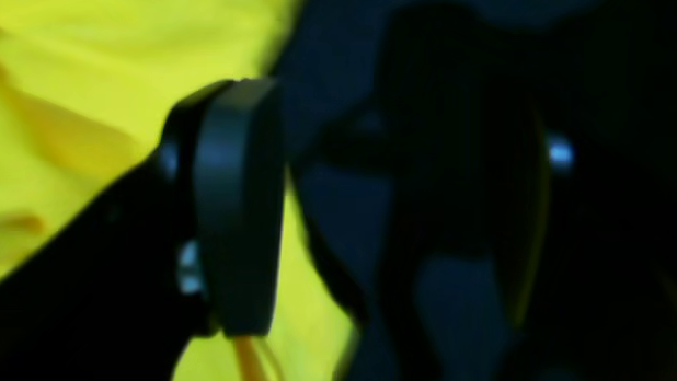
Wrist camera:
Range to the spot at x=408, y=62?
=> Roughly 16.5 cm.
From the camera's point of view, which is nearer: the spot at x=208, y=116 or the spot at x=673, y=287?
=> The spot at x=673, y=287.
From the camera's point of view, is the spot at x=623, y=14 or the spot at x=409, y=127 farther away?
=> The spot at x=409, y=127.
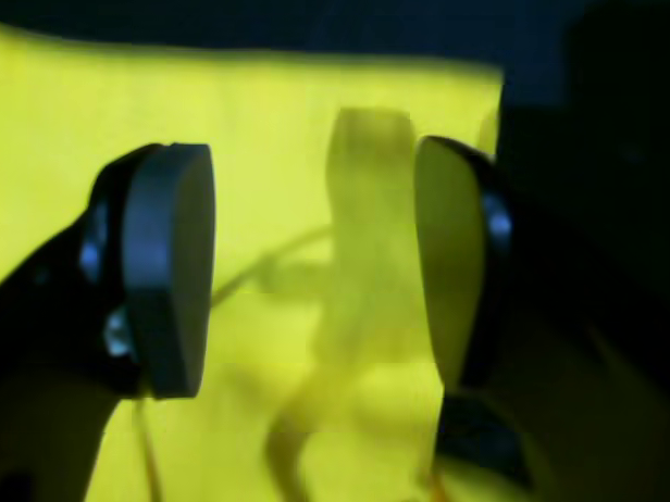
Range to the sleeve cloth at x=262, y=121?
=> Roughly 19.3 cm.
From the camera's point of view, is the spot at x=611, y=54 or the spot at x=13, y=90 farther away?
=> The spot at x=13, y=90.
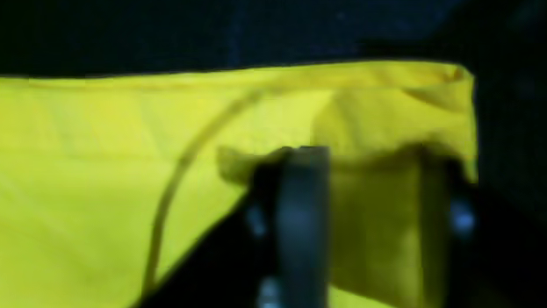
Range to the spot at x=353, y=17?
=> Roughly 11.4 cm.
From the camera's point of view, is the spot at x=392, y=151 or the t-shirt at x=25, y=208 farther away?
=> The t-shirt at x=25, y=208.
